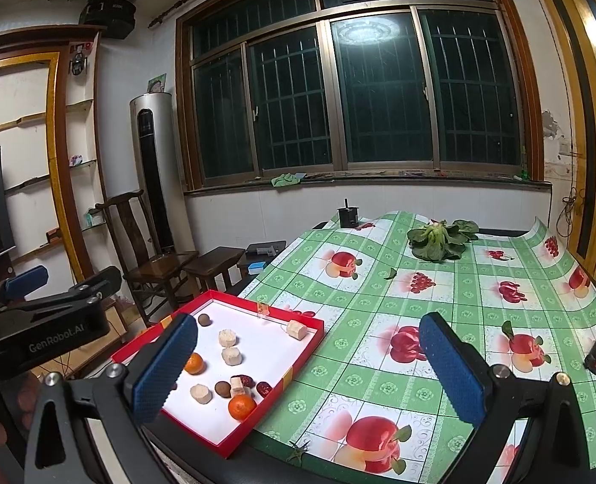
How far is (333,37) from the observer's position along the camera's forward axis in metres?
1.372

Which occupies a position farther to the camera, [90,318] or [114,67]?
[114,67]

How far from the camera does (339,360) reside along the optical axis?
1.149 feet

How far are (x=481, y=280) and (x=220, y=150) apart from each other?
205.7 centimetres

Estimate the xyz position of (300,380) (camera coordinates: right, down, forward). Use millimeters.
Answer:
(2, 189, 322)

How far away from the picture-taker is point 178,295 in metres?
1.722

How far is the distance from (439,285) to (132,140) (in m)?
2.265

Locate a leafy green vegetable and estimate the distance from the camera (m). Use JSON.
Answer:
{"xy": [440, 239], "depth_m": 0.597}

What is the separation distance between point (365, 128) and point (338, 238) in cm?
119.5

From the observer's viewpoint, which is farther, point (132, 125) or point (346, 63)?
point (132, 125)

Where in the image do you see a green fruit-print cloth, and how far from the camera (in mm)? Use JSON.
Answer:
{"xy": [438, 301], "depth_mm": 439}

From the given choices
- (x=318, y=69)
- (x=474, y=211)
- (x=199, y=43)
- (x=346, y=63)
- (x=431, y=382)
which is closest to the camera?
(x=431, y=382)

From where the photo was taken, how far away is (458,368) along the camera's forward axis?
0.236ft

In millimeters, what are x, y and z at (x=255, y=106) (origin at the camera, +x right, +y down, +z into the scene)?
(-322, -1011, 1758)

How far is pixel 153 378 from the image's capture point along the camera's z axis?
0.072 m

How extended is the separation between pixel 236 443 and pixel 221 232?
78.04 inches

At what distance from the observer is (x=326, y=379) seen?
31.8cm

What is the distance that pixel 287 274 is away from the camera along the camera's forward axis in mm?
584

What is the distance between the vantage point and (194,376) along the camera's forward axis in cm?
32.0
